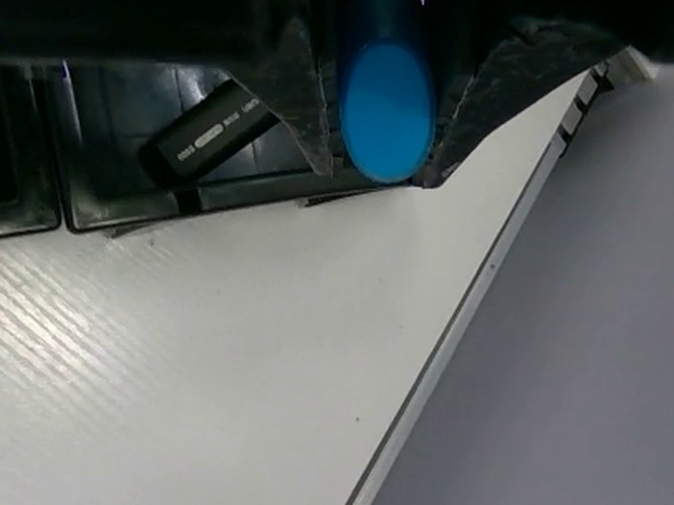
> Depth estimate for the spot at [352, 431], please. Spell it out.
thirty-two centimetres
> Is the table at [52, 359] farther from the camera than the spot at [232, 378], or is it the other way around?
the spot at [232, 378]
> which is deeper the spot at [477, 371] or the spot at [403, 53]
the spot at [477, 371]
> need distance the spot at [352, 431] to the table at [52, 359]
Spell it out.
fourteen centimetres
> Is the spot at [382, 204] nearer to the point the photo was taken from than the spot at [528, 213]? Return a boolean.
true
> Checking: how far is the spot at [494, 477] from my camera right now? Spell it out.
thirty-two centimetres
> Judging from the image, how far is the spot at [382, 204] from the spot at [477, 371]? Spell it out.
eleven centimetres
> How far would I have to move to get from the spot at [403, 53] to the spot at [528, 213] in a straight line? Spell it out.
thirty-four centimetres
